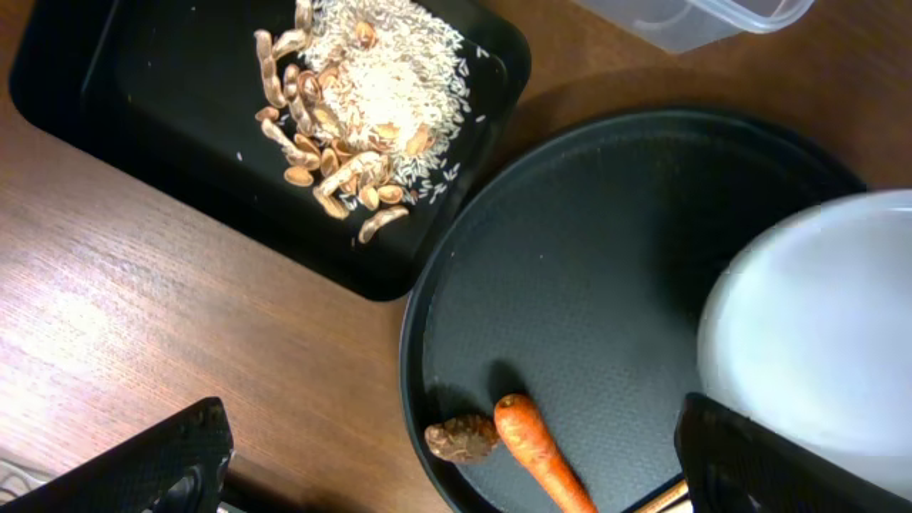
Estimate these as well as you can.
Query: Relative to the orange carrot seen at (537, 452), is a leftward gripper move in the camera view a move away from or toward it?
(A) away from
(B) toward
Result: A
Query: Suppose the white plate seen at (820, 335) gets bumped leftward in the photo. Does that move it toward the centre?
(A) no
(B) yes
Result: B
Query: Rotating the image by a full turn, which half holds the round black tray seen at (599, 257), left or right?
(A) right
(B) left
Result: A
